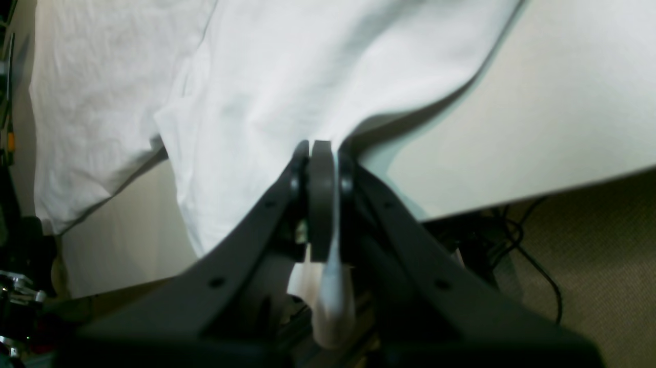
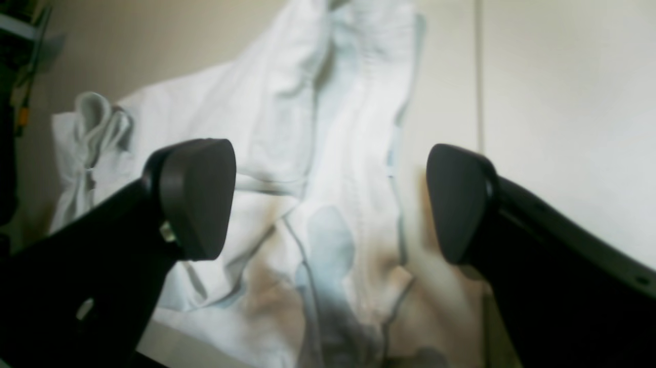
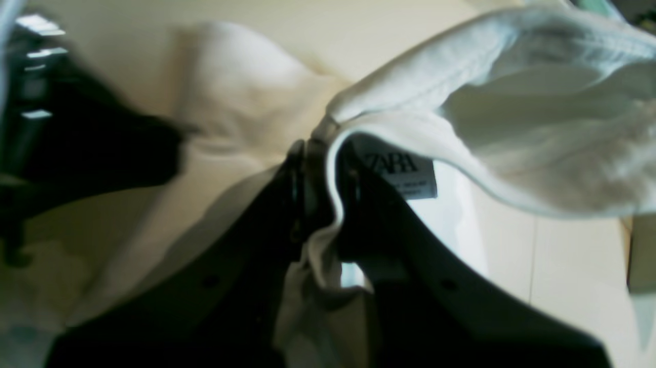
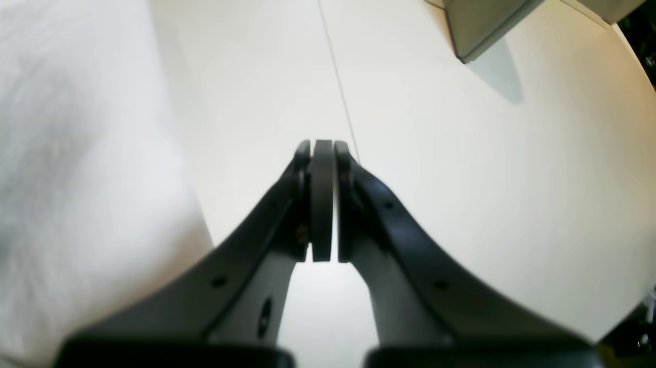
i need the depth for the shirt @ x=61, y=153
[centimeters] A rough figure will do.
Depth: 17 centimeters.
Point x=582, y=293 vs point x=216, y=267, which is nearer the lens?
Point x=216, y=267 is the nearer one.
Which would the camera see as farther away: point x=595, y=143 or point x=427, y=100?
It would be point x=595, y=143.
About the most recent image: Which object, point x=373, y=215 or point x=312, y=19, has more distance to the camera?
point x=312, y=19
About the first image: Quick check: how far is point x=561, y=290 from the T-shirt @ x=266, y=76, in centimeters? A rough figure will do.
Around 80 centimeters.
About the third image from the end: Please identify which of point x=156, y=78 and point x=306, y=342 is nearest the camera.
Closer: point x=306, y=342
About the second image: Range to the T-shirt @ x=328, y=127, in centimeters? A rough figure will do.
The depth is 19 centimeters.
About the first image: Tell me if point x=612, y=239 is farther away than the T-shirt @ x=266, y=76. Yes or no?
yes
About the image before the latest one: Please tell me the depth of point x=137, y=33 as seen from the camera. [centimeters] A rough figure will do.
Depth: 22 centimeters.
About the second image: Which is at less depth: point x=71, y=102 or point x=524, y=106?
Point x=524, y=106 is closer to the camera.
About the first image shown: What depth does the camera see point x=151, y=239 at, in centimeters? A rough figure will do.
24 centimeters.
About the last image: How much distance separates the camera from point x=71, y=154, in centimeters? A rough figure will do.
17 centimeters or so.
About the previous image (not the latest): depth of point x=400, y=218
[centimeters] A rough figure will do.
The depth is 8 centimeters.
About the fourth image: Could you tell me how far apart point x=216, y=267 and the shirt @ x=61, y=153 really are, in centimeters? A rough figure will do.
Best guess: 18 centimeters.
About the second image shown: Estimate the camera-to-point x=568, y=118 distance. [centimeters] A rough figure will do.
Maybe 12 centimeters.
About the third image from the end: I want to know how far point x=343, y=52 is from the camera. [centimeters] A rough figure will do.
Its depth is about 19 centimeters.
